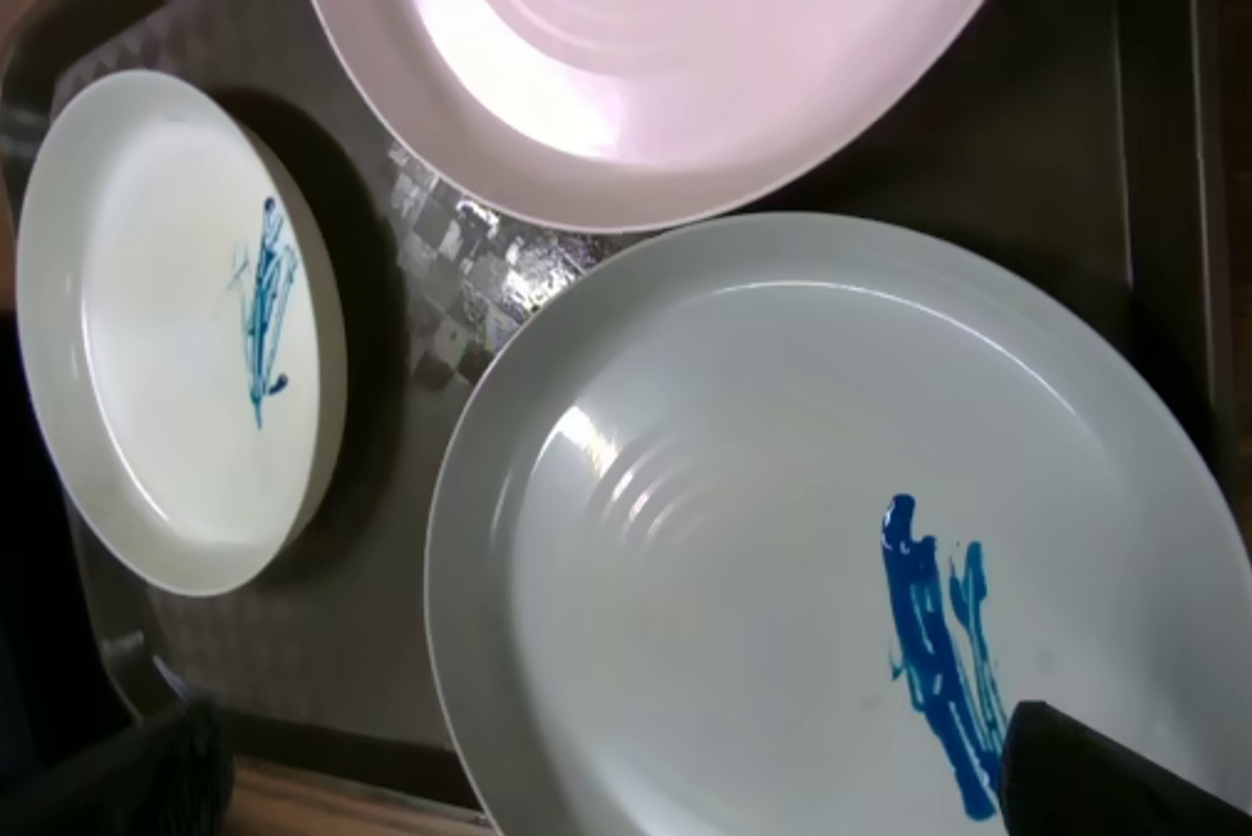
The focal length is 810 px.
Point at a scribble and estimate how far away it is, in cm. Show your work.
Pixel: (965, 718)
Endpoints: (927, 536), (965, 809)
Size in pixels = sqrt((965 - 927)**2 + (809 - 536)**2) = 276 px
True size ~ 6.2 cm
Depth = focal length * true size / size in pixels = 810 * 6.2 / 276 = 18.2 cm
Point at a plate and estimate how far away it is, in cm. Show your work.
Pixel: (829, 517)
Endpoints: (427, 554), (1245, 554)
Size in pixels = 1245 - 427 = 818 px
True size ~ 18.1 cm
Depth = focal length * true size / size in pixels = 810 * 18.1 / 818 = 17.9 cm
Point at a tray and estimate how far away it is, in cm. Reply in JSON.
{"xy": [1044, 157], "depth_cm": 15.8}
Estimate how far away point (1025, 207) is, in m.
0.161
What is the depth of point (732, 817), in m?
0.209
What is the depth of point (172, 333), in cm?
30.7
